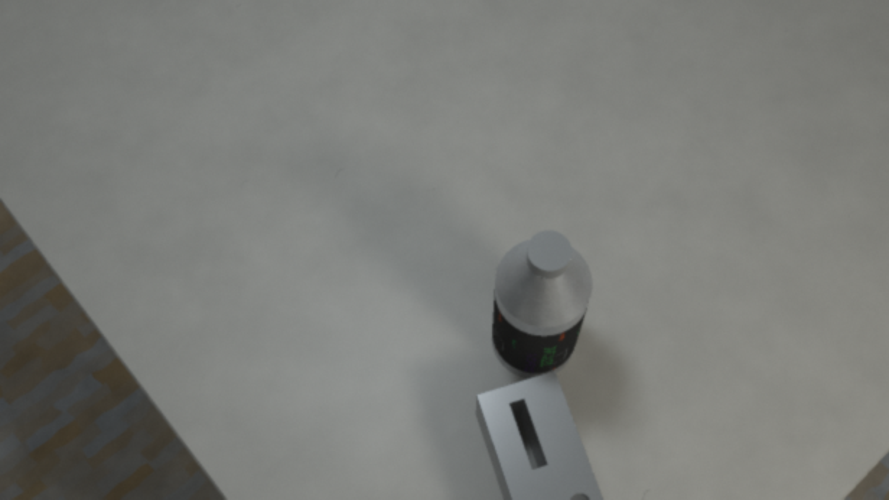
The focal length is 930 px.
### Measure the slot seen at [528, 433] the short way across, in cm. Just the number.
1.2

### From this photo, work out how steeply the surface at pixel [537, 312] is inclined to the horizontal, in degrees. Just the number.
58

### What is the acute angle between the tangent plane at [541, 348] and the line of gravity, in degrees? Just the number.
0

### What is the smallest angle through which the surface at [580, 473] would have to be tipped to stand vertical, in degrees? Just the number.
90

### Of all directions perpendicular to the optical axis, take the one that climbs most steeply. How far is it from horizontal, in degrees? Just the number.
25

